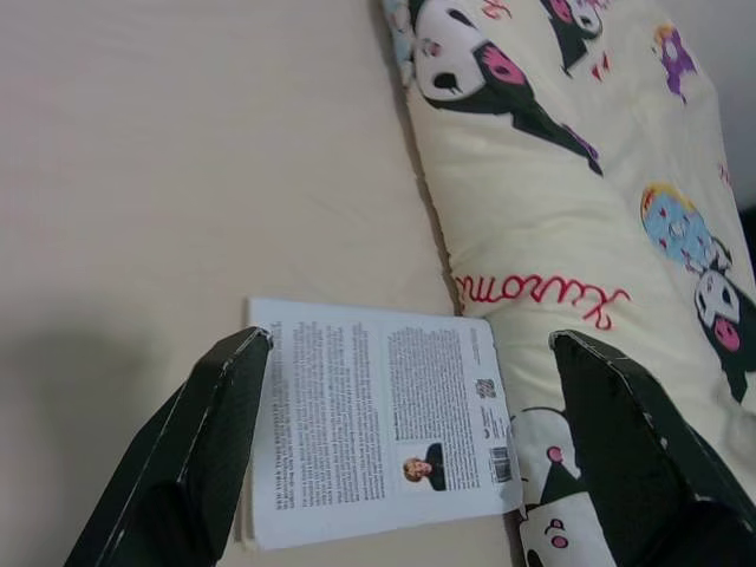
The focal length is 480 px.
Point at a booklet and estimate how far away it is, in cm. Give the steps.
Location: (382, 431)
Edges: (383, 530), (387, 310)
Apparent span = sqrt((387 - 383)**2 + (530 - 310)**2) = 220 px
Real span ~ 14.7 cm
Depth = focal length * real span / apparent span = 480 * 14.7 / 220 = 32.1 cm
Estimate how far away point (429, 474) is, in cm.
32.8
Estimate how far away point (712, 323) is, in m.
0.575
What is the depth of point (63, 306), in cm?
26.5
